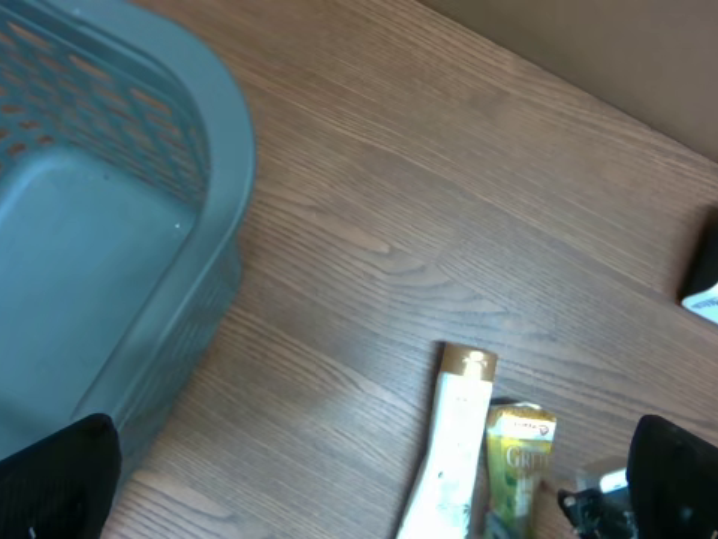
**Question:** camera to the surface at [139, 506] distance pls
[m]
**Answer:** Around 0.426m.

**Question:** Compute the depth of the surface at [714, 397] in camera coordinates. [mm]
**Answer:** Around 471mm.

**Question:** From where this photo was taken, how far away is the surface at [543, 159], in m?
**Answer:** Around 0.500m.

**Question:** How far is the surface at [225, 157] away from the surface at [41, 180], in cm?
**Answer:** Around 35.6cm.

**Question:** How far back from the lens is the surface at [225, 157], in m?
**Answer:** Around 0.197m.

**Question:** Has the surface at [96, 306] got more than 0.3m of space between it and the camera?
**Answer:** Yes.

